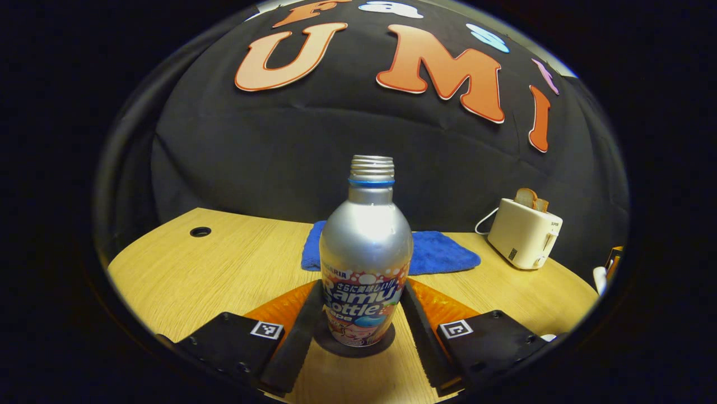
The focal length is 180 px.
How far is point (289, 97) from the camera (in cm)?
28.3
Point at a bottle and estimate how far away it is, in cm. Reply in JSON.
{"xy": [367, 237], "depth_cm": 8.9}
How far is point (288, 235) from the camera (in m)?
0.323
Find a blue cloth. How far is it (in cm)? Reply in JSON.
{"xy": [441, 256], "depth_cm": 28.5}
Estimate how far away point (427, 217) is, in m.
0.431
